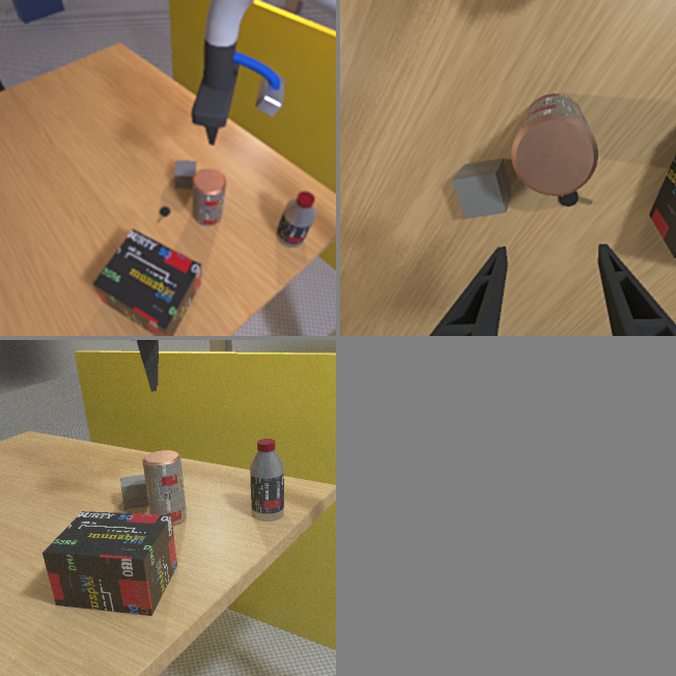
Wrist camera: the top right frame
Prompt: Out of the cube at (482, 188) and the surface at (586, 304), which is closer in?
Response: the cube at (482, 188)

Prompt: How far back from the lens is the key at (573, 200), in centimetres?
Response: 35.3 centimetres

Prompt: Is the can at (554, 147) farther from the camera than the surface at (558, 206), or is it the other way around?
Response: the surface at (558, 206)

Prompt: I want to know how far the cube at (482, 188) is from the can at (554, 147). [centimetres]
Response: 12.6 centimetres

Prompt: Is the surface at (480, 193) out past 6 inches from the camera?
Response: yes

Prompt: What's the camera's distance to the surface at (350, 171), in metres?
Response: 0.389 metres

